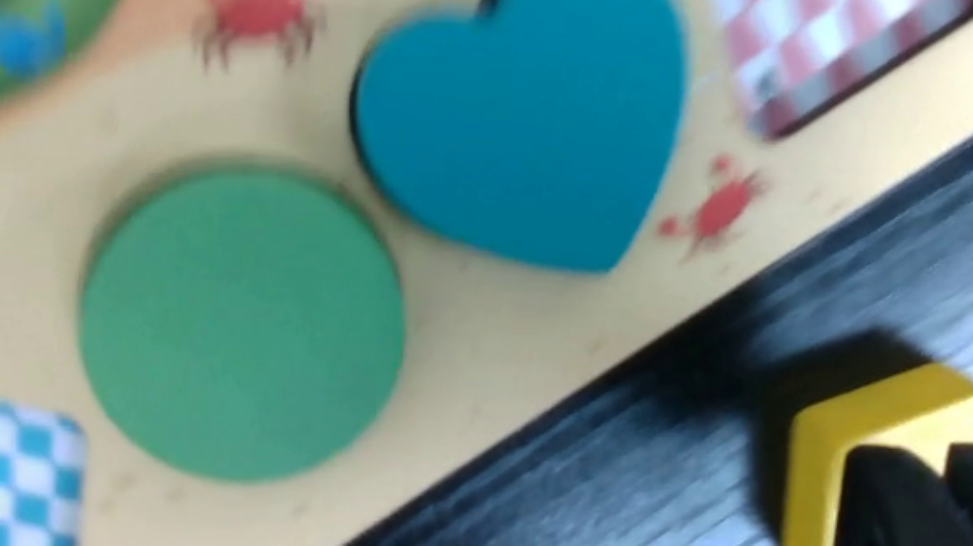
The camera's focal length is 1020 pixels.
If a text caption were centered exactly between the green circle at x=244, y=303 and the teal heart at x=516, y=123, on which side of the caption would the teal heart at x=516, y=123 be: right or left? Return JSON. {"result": "right"}
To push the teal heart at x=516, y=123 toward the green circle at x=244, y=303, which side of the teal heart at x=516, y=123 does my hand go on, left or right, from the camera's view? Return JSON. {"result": "right"}
